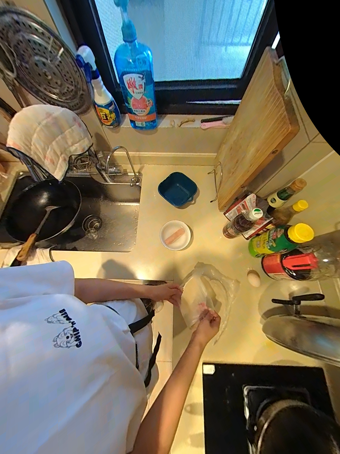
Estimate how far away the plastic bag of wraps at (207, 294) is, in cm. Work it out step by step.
Edge pixels: (223, 274), (189, 328)
Physical span ≈ 23.7 cm
Span in pixels = √((223 - 189)² + (328 - 274)²) = 64 px
Focal length ≈ 150 px
Distance = focal length × physical span / span in pixels = 150 × 23.7 / 64 = 55.5 cm
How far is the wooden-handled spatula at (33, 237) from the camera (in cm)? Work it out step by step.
Edge pixels: (53, 205), (17, 265)
Physical span ≈ 31.5 cm
Span in pixels = √((53 - 17)² + (265 - 205)²) = 70 px
Distance = focal length × physical span / span in pixels = 150 × 31.5 / 70 = 67.5 cm
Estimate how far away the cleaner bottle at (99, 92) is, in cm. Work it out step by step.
Edge pixels: (81, 45), (114, 128)
Physical span ≈ 30.1 cm
Span in pixels = √((114 - 81)² + (128 - 45)²) = 89 px
Distance = focal length × physical span / span in pixels = 150 × 30.1 / 89 = 50.7 cm
